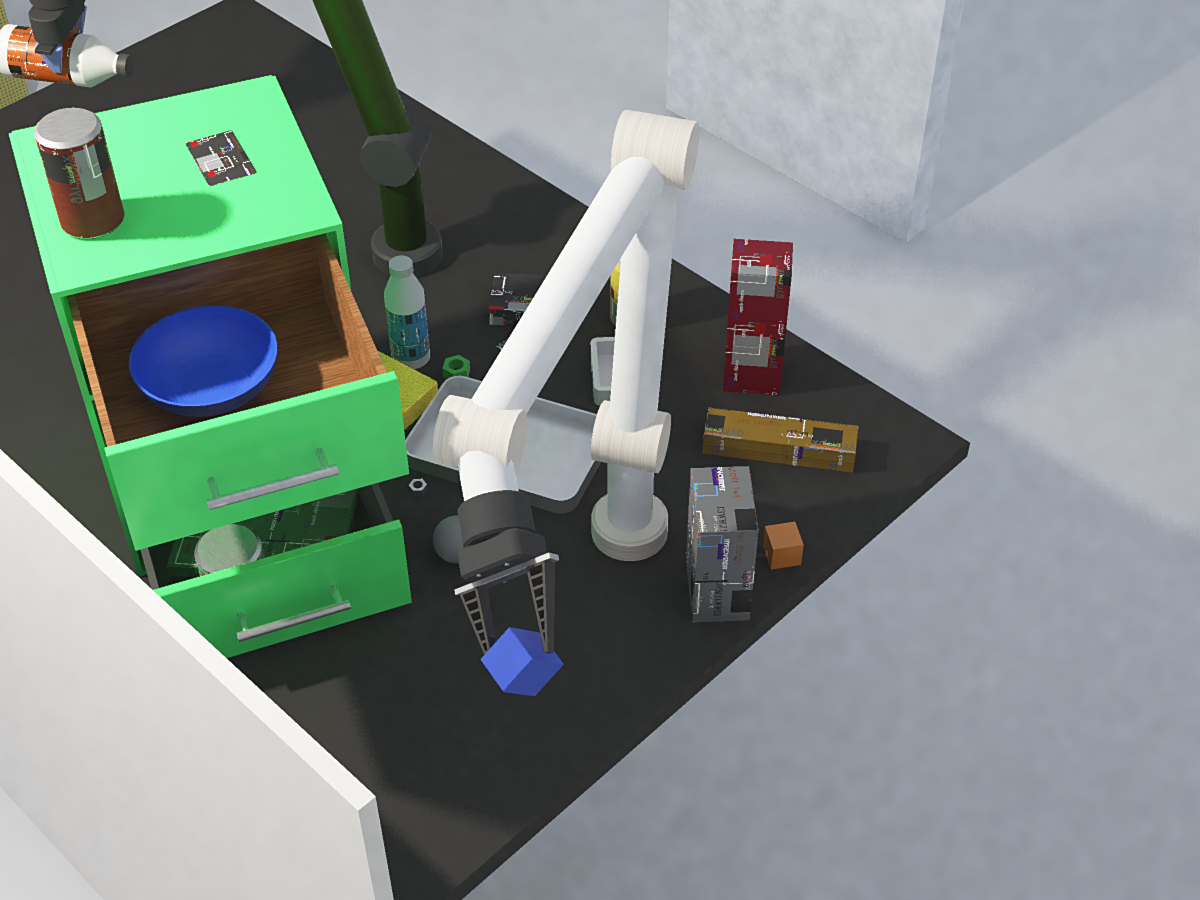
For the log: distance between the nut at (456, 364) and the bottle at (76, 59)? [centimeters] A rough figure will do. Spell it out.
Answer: sixty-five centimetres
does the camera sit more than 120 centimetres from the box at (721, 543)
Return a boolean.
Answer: true
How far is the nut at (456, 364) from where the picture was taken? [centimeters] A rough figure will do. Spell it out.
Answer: two hundred thirty centimetres
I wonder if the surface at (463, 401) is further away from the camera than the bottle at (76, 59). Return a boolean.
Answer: false
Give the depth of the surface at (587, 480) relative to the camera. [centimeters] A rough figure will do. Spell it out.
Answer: two hundred fifteen centimetres
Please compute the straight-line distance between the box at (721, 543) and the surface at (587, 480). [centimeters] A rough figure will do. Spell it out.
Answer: twenty-nine centimetres
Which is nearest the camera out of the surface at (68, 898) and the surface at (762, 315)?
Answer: the surface at (762, 315)
